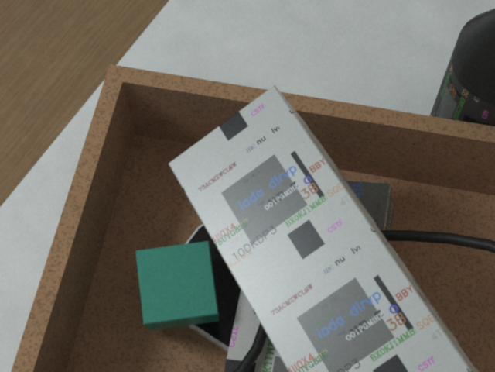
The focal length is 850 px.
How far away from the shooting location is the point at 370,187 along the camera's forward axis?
0.568m

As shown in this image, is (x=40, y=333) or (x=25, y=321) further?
(x=25, y=321)

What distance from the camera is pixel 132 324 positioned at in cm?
58.3

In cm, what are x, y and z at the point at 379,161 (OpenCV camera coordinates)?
(9.5, -1.8, 61.5)

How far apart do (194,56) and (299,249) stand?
273mm

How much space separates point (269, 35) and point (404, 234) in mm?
238

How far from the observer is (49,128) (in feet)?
4.587

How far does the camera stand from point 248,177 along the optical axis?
487 mm

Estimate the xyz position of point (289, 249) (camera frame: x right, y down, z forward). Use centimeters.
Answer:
(2.3, 3.5, 46.5)

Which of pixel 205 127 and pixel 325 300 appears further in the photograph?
pixel 205 127

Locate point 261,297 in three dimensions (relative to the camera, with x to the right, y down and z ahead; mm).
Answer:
(8, 60, 463)

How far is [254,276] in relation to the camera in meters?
0.468

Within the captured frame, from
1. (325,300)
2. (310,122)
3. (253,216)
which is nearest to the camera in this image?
(325,300)

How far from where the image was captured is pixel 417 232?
1.737ft

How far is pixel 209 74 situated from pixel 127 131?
94mm

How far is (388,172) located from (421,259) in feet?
0.225

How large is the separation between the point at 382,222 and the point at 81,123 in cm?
25.0

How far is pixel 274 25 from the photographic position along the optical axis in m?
0.700

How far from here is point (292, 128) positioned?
48.6cm

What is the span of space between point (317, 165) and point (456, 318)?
0.183 m

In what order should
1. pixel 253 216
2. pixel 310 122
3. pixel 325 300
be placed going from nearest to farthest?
pixel 325 300 → pixel 253 216 → pixel 310 122

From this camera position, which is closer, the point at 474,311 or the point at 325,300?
the point at 325,300

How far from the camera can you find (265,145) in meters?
0.489
